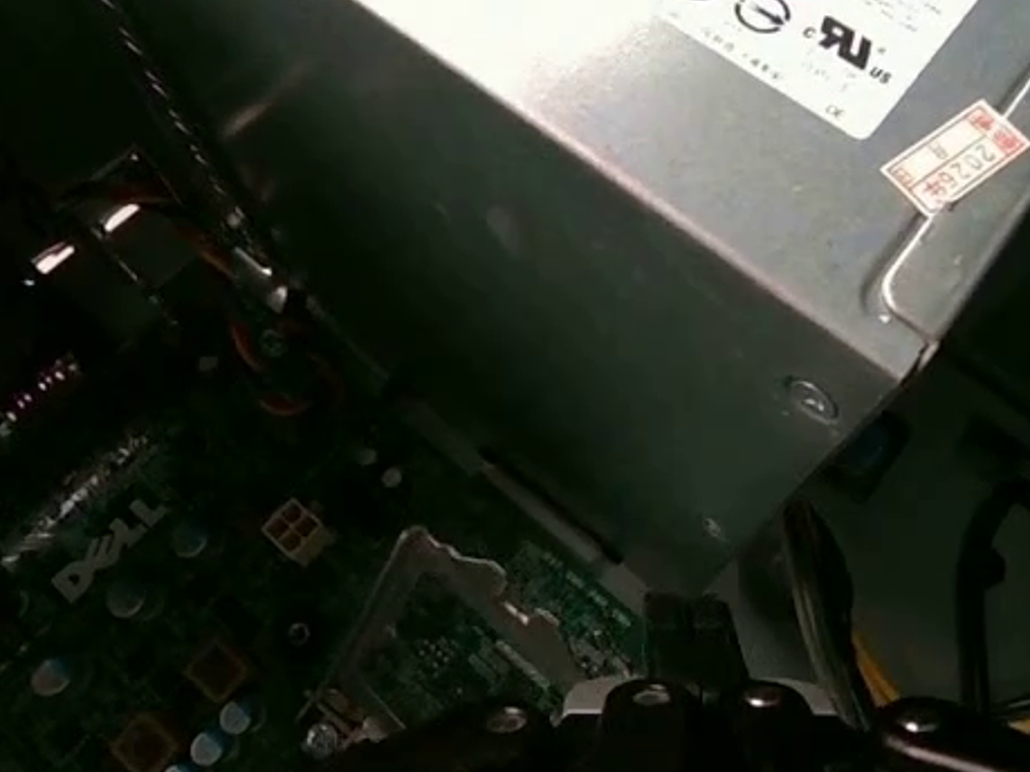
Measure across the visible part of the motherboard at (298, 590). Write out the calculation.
Actual size ~ 13.0 cm
Edges: (10, 590), (604, 590)
Apparent size = 604 - 10 = 594 px
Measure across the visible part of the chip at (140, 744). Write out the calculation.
Actual size ~ 1.1 cm
Edges: (123, 727), (163, 766)
Apparent size = sqrt((163 - 123)**2 + (766 - 727)**2) = 56 px
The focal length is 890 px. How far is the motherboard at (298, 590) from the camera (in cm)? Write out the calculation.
Depth = focal length * actual size / apparent size = 890 * 13.0 / 594 = 19.5 cm
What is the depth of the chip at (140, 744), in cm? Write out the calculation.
Depth = focal length * actual size / apparent size = 890 * 1.1 / 56 = 17.5 cm
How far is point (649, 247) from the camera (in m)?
0.087
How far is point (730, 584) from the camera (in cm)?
21.3
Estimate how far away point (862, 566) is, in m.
0.218
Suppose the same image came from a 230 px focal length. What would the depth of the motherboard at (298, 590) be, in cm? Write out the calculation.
Depth = focal length * actual size / apparent size = 230 * 13.0 / 594 = 5.0 cm
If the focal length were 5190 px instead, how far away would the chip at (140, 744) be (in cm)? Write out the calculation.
Depth = focal length * actual size / apparent size = 5190 * 1.1 / 56 = 101.9 cm
